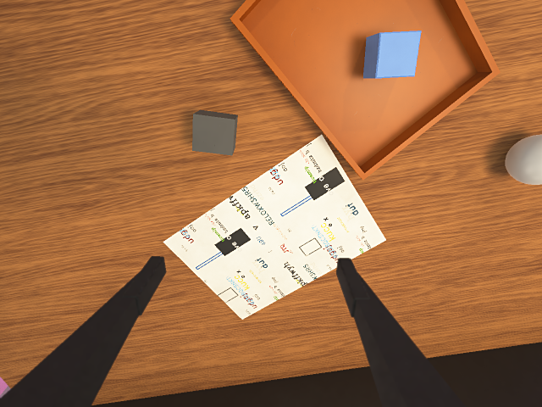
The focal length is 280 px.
From the wrist cam's point of view, where is the cube near (391, 54) relative to the gripper's aim, horizontally and vertically? A rough figure will do. 0.14 meters to the right; 0.12 meters up
Tell me if the sheet of paper near (279, 231) is further right than the fingers. Yes
If I wanted my jaws lined up with the tray near (336, 67), how far would I slide sideways? A rough figure will do. 0.09 meters to the right
Need the vertical delta between the gripper's pointing axis and the tray near (336, 67) in gripper coordinates. A rough figure will do. 0.11 meters up
Work out how far the tray near (336, 67) is from the camera's viewpoint. A rough figure will do. About 0.35 meters
So is the ball near (526, 160) closer to the fingertips, or the block near (214, 132)? The block
